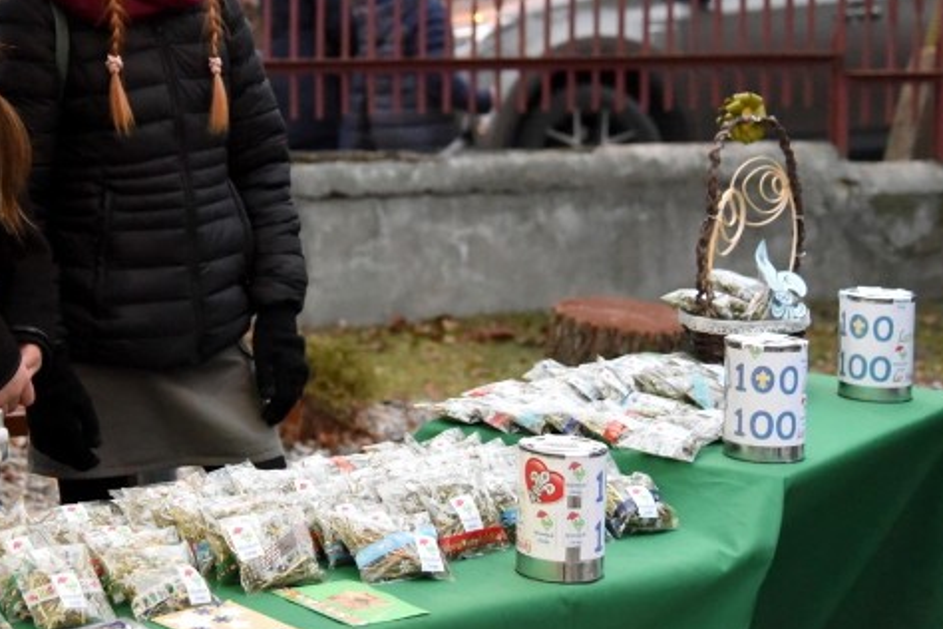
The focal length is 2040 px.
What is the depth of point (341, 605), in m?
2.492
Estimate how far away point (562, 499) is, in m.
2.617
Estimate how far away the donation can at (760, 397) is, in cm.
323.4
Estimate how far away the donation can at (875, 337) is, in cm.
373.8
